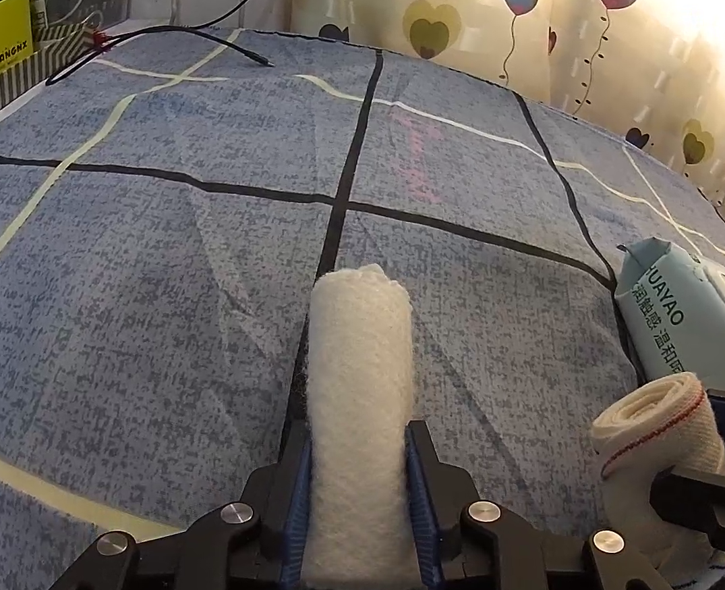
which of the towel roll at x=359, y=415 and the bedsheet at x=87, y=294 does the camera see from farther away the bedsheet
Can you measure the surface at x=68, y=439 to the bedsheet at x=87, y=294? about 6.0cm
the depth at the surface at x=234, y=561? about 6.4cm
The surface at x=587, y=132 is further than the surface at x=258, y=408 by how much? about 28.5cm
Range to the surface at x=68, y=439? about 10.2cm
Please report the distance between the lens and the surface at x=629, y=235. about 26.9cm
